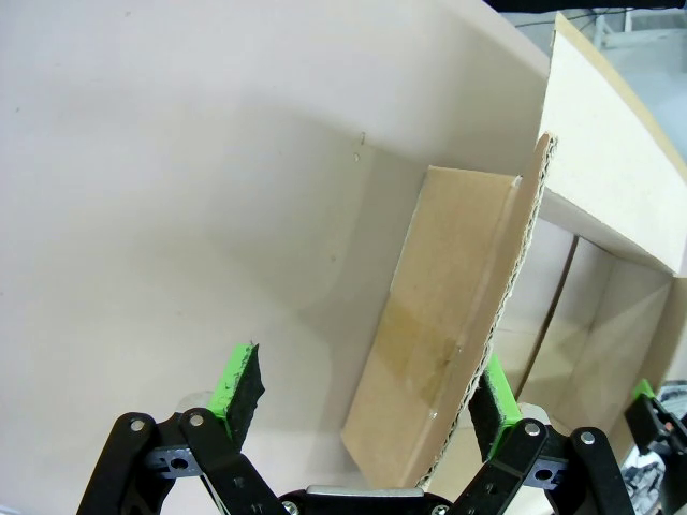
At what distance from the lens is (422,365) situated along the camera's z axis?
260 mm

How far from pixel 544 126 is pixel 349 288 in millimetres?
185

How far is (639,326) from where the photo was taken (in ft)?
1.29

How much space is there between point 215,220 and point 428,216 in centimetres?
15.7

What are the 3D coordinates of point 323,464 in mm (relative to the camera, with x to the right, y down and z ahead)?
(-19, 195, 344)

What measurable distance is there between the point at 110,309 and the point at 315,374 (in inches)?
6.68

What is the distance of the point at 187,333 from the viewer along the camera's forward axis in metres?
0.26

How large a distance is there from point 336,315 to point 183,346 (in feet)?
0.40

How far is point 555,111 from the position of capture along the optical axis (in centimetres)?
20.5

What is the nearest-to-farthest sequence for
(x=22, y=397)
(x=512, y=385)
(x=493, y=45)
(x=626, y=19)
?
(x=22, y=397), (x=493, y=45), (x=512, y=385), (x=626, y=19)

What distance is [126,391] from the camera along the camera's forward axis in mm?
255

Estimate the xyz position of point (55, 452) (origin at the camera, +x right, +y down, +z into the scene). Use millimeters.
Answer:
(-246, 161, 239)

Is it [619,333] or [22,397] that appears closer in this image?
[22,397]

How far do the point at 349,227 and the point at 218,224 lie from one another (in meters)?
0.10

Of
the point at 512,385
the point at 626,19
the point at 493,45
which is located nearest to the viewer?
the point at 493,45

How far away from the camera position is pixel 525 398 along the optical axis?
43.4 centimetres

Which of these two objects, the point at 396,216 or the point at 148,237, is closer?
the point at 148,237

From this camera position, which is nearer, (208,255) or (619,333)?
(208,255)

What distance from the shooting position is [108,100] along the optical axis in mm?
205

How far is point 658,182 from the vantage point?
280 mm

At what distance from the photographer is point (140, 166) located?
22.5 centimetres

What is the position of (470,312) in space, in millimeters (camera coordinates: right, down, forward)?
(78, 31, 231)

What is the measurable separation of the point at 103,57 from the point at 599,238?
18.03 inches
